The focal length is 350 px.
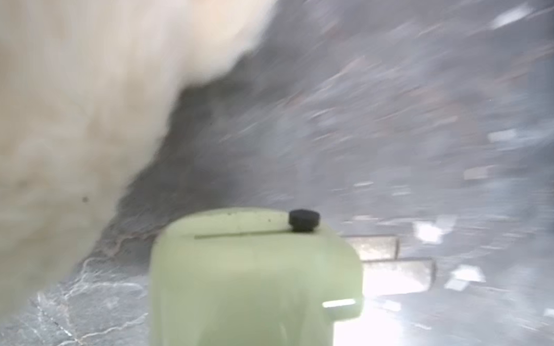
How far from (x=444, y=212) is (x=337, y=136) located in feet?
0.162

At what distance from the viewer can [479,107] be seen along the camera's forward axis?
5.21 inches

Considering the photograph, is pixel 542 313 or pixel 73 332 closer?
pixel 73 332

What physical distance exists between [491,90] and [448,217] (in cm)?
4.4

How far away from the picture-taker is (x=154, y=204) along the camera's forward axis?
11.6 cm

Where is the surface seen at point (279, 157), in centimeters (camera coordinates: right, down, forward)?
(0.0, -0.5, 12.2)

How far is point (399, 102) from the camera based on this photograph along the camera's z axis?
0.416ft

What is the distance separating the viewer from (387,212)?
5.19 inches

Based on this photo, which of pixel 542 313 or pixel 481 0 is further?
pixel 542 313

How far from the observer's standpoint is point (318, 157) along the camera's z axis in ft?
0.408

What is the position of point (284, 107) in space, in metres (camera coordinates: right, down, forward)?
(0.002, -0.021, 0.120)

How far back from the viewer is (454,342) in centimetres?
14.5

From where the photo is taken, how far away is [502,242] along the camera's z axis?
0.142m

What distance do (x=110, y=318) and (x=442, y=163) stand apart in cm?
13.0

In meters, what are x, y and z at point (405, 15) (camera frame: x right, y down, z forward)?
(0.042, -0.049, 0.123)

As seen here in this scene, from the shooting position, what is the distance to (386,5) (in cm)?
12.1

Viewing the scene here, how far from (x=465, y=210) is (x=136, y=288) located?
123 millimetres

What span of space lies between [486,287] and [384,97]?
0.082 meters

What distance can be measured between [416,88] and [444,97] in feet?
0.036

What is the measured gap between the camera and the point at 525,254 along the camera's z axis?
0.144m
